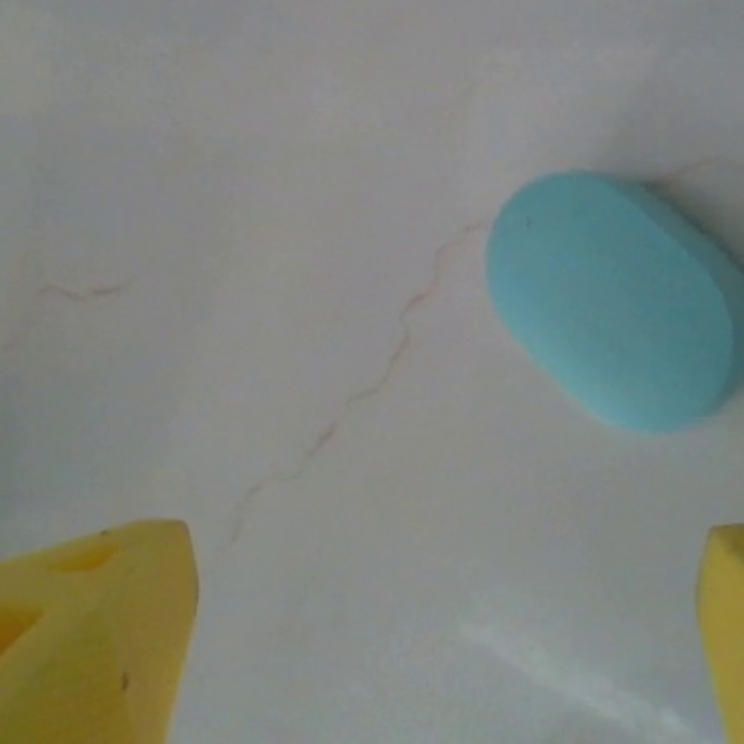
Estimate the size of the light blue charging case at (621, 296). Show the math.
True size ≈ 5.8 cm
Endpoints: (517, 192), (725, 399)
Size in pixels = √((725 − 517)² + (399 − 192)²) = 293 px
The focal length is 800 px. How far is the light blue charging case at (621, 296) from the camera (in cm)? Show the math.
Depth = focal length × true size / size in pixels = 800 × 5.8 / 293 = 15.8 cm
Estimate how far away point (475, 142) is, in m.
0.203
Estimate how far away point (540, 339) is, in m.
0.166
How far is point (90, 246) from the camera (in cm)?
32.7
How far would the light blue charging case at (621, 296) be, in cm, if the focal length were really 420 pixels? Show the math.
Depth = focal length × true size / size in pixels = 420 × 5.8 / 293 = 8.3 cm
